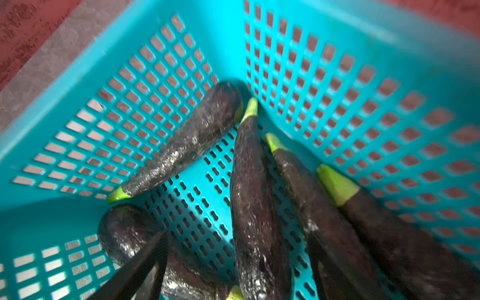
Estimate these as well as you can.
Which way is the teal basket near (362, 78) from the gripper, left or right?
right
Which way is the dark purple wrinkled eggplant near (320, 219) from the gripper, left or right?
right
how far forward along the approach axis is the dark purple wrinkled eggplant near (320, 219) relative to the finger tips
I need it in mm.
20
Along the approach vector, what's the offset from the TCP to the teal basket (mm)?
29
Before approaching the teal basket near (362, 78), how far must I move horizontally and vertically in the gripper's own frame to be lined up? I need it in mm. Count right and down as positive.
(63, -79)
